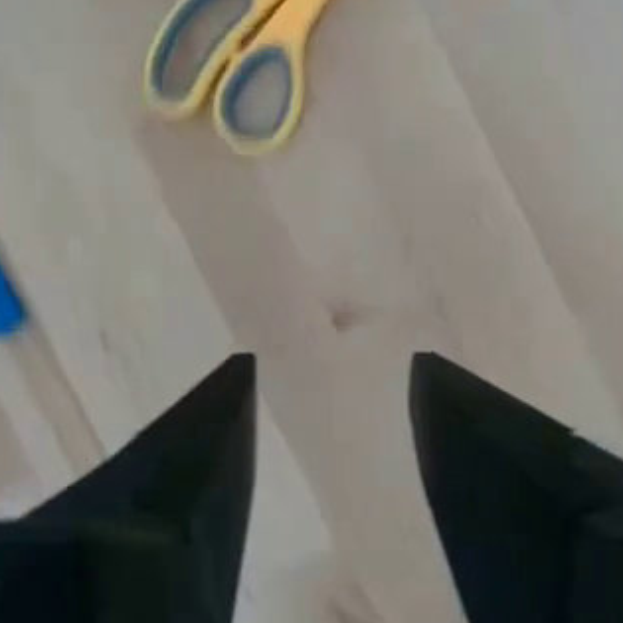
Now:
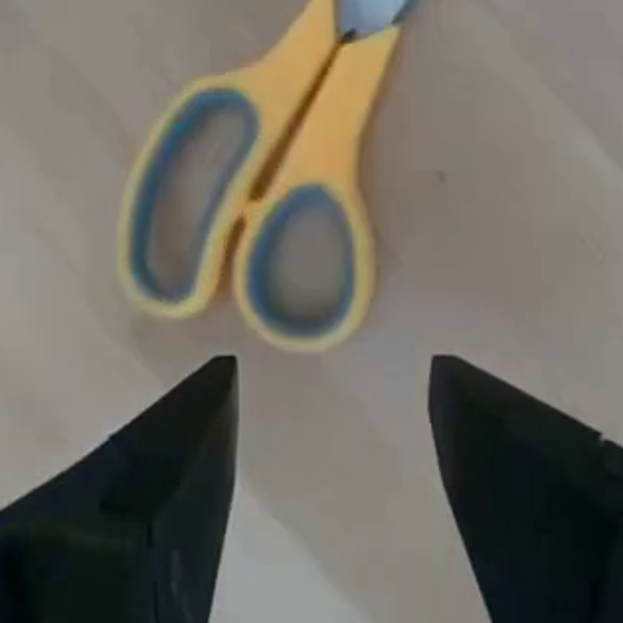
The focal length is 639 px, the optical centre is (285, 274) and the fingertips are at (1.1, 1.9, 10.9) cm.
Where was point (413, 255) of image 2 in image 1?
[327, 100]
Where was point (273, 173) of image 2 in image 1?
[254, 34]
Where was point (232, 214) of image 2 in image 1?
[222, 55]
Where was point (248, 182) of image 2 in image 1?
[237, 37]
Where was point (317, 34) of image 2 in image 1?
out of view
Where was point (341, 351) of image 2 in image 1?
[274, 156]
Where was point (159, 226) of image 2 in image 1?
[176, 52]
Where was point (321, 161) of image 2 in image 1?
[286, 30]
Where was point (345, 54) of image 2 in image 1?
out of view
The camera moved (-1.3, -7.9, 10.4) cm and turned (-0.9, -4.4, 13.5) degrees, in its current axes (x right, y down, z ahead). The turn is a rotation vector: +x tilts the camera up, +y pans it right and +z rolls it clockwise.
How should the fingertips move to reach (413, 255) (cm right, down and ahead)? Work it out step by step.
Same point in image 1: (327, 100)
Lens distortion: small
Without the rotation = (327, 100) rotated by (0.9, 4.4, -13.5) degrees = (333, 77)
Shift in y = 77 - 255 = -178 px
Pixels from centre = 77 - 274 = -197 px
Depth = (focal length · move down - pixels from centre · move ahead) / shift = (639 · (-7.9) - (-197) · 10.4) / (-178) = (-5048.1 - (-2048.8)) / (-178) = -2999.3 / (-178) = 16.9 cm
Right of the camera = (x - centre x) · depth / focal length = (413 - 285) · 16.9 / 639 = 3.4 cm
Down from the camera = (y - centre y) · depth / focal length = (255 - 274) · 16.9 / 639 = -0.5 cm
From the fingertips = (right, down, depth) - fingertips = (3.4, -0.5, 16.9) - (1.1, 1.9, 10.9) = (2.3, -2.4, 6.0) cm
If I closed now, would that point be between the fingertips? no
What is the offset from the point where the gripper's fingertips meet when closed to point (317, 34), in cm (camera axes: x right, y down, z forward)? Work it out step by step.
Same point in image 1: out of view, so can't triangulate
Depth by eye ≈ 15.8 cm
Right of the camera = (x - centre x) · depth / focal length = (317 - 285) · 15.8 / 639 = 0.8 cm
Down from the camera = (y - centre y) · depth / focal length = (34 - 274) · 15.8 / 639 = -5.9 cm
From the fingertips = (right, down, depth) - fingertips = (0.8, -5.9, 15.8) - (1.1, 1.9, 10.9) = (-0.3, -7.8, 4.9) cm
If I closed now, would that point be between the fingertips? no
